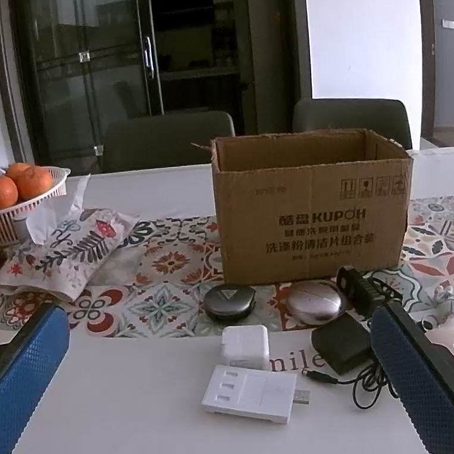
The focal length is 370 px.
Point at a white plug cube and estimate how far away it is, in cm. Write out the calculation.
Position in the image: (245, 346)
Endpoints: (221, 349), (269, 347)
Apparent size = √((269 - 221)² + (349 - 347)²) = 48 px
True size ≈ 4.3 cm
Depth = focal length × true size / apparent size = 370 × 4.3 / 48 = 33.1 cm
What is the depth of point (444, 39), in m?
3.03
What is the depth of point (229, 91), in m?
1.92
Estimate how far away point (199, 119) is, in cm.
93.9
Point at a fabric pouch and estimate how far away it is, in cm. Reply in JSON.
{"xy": [75, 256], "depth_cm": 44.8}
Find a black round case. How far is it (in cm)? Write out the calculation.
Position in the image: (230, 301)
Endpoints: (202, 301), (253, 307)
Apparent size = √((253 - 202)² + (307 - 301)²) = 51 px
True size ≈ 5.6 cm
Depth = focal length × true size / apparent size = 370 × 5.6 / 51 = 40.6 cm
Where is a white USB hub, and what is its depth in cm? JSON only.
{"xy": [249, 401], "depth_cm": 27.0}
